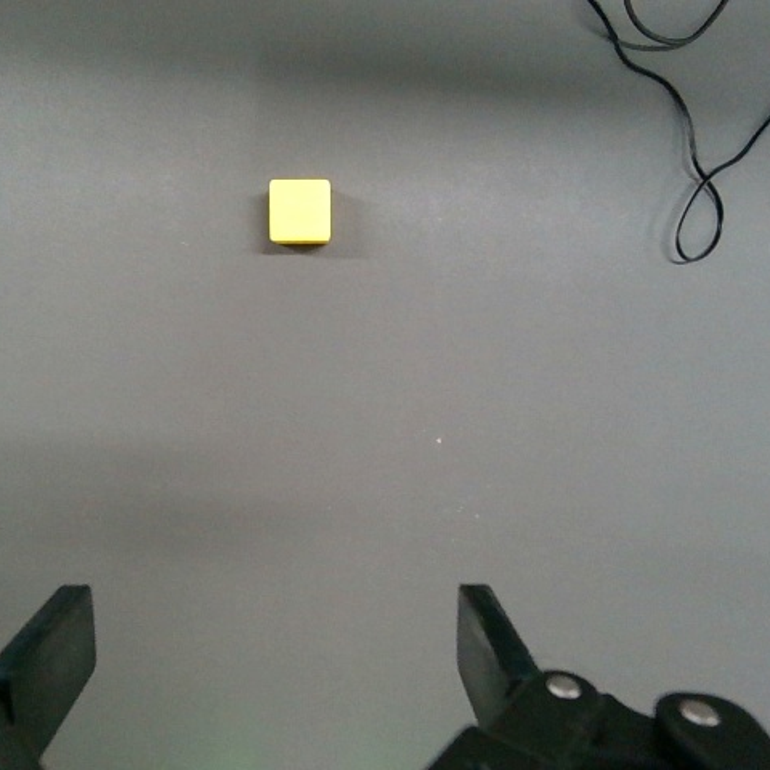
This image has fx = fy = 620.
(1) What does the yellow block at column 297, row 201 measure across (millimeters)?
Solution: 49 millimeters
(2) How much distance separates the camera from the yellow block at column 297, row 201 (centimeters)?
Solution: 51.2 centimeters
